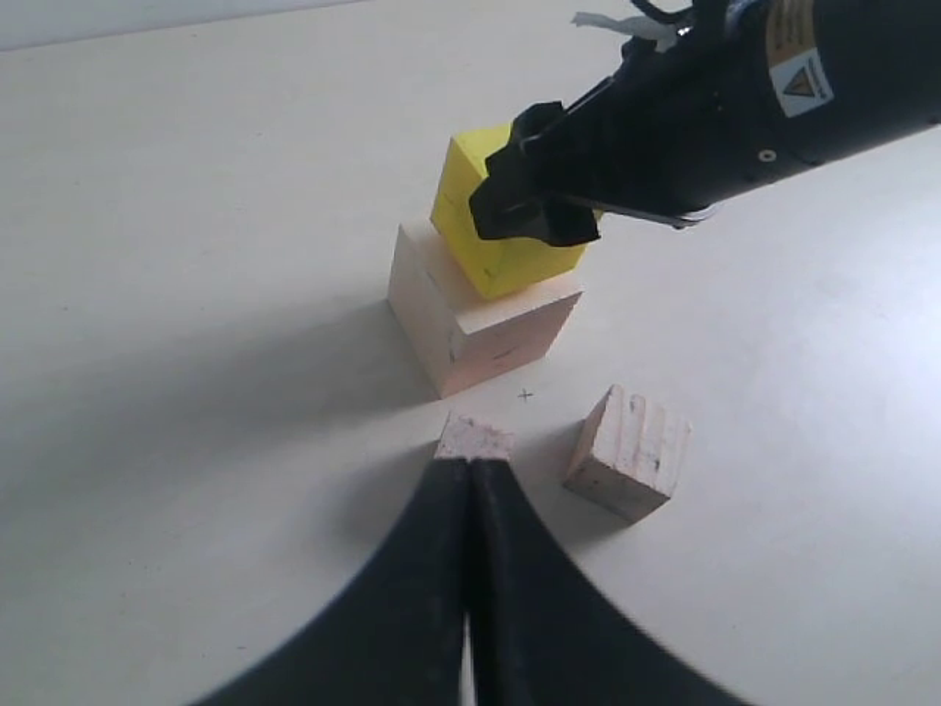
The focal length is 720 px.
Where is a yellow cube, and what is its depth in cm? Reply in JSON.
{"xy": [502, 268], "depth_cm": 35.3}
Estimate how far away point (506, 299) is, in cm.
39.3
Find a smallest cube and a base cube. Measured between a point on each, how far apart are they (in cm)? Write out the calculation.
Smallest cube: pixel (632, 444), depth ~ 39.6 cm
Base cube: pixel (468, 339), depth ~ 38.4 cm
Difference across the image ~ 10.7 cm
Depth difference = 39.6 - 38.4 = 1.2 cm
Total distance = sqrt(difference across the image**2 + depth difference**2) = sqrt(10.7**2 + 1.2**2) = 10.8 cm
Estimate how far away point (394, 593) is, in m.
0.077
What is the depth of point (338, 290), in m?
0.471
